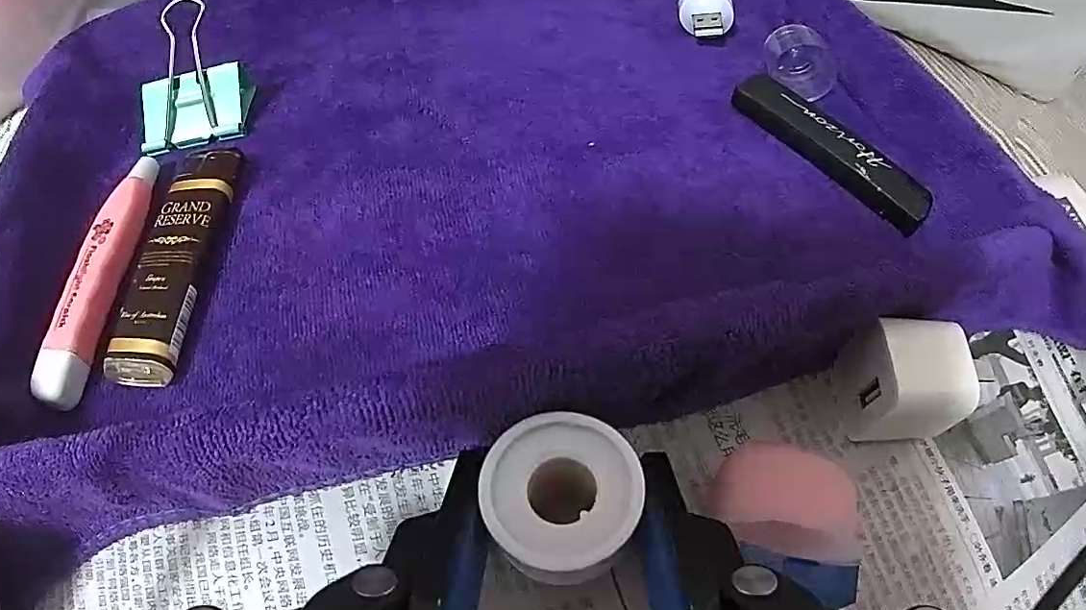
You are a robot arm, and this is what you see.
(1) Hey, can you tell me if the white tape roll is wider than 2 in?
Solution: Nope
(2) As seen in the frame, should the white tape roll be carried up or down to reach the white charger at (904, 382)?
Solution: Up
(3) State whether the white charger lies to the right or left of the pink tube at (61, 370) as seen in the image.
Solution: Right
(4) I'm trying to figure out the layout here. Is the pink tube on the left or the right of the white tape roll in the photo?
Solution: Left
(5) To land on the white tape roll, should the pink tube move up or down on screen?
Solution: Down
